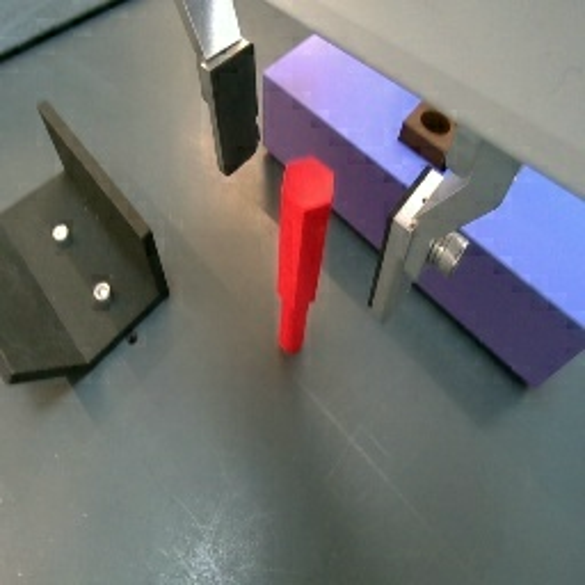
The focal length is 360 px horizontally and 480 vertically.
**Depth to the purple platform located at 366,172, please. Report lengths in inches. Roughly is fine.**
Approx. 9 inches.

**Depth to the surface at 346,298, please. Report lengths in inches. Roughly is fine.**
Approx. 9 inches.

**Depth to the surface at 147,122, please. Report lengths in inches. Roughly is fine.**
Approx. 12 inches.

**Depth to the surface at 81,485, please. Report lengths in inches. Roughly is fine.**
Approx. 7 inches.

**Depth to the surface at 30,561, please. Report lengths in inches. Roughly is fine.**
Approx. 7 inches.

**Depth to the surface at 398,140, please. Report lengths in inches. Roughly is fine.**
Approx. 9 inches.

